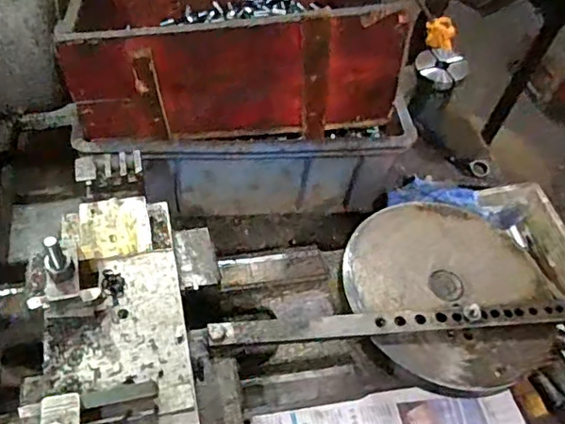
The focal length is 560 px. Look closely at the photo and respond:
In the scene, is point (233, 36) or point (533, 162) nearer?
point (233, 36)

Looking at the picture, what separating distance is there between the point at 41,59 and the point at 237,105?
22.2 centimetres

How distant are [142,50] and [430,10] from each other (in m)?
0.524

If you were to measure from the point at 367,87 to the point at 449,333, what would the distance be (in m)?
0.260

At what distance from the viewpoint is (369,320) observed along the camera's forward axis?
1.702ft

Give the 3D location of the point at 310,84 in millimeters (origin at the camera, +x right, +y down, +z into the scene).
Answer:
(27, -135, 594)

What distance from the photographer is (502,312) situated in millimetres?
540

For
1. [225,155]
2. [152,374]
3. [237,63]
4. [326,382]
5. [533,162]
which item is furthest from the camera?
[533,162]

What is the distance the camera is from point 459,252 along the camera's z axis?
585 mm

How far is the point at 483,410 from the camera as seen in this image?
612 mm

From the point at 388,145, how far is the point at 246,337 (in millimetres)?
292

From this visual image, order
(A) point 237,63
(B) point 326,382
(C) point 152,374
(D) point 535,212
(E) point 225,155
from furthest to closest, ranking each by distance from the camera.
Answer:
(D) point 535,212
(E) point 225,155
(A) point 237,63
(B) point 326,382
(C) point 152,374

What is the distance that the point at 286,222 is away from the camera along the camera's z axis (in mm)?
763

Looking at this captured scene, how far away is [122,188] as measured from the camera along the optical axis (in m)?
0.558

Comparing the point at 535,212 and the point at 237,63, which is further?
the point at 535,212

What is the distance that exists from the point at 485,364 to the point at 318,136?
28.5 centimetres

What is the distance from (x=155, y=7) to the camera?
2.463 feet

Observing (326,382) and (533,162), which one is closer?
(326,382)

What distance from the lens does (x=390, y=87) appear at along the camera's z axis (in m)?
0.622

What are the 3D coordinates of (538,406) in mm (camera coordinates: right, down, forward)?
(242, 187, 606)

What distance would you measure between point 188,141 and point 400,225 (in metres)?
0.250

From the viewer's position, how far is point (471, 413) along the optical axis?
1.996ft

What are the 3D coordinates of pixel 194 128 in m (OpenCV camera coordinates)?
(-0.103, -0.097, 0.635)
